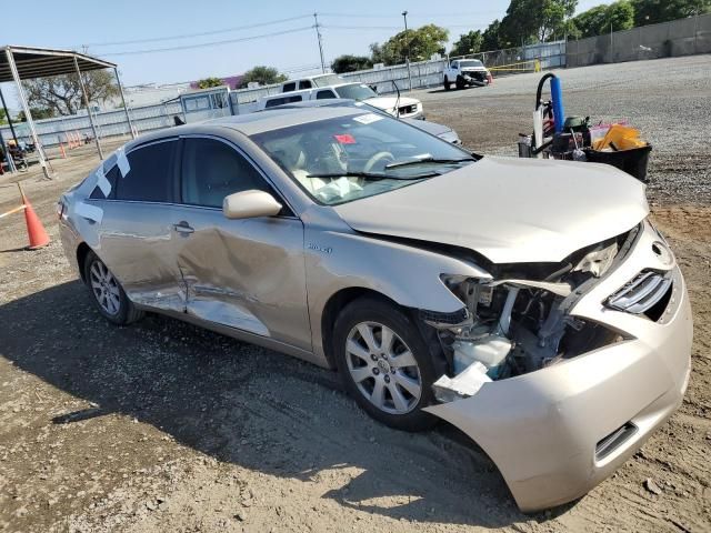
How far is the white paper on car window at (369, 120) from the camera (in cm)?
435.4
